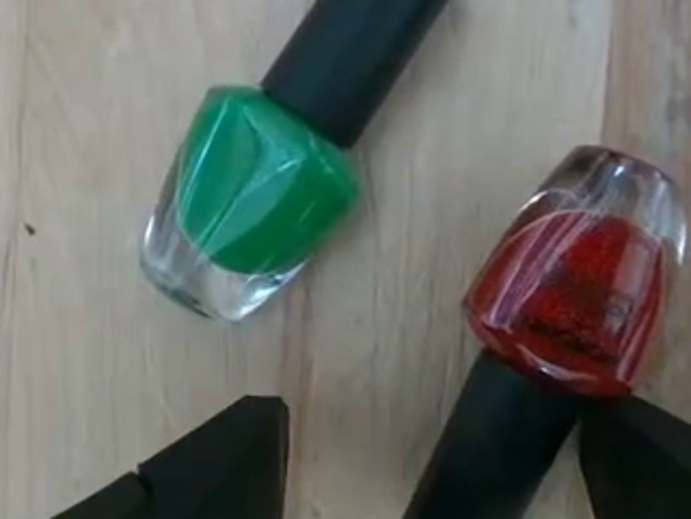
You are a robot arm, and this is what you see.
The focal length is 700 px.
If the green nail polish bottle seen at (290, 122) slides left in the image, does the sideways gap between it and the red nail polish bottle seen at (549, 360) get smaller?
Answer: no
Measuring x from the photo's centre, increasing to the left, is the red nail polish bottle seen at (549, 360)'s horizontal error negative or positive?
Answer: negative
